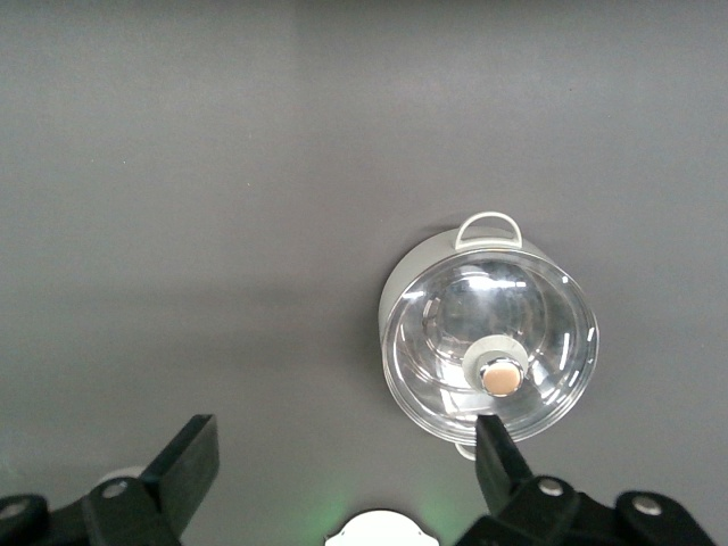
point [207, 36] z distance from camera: 53 cm
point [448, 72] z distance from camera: 53 cm
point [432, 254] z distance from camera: 50 cm
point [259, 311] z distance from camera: 62 cm
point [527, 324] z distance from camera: 56 cm
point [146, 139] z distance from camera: 56 cm
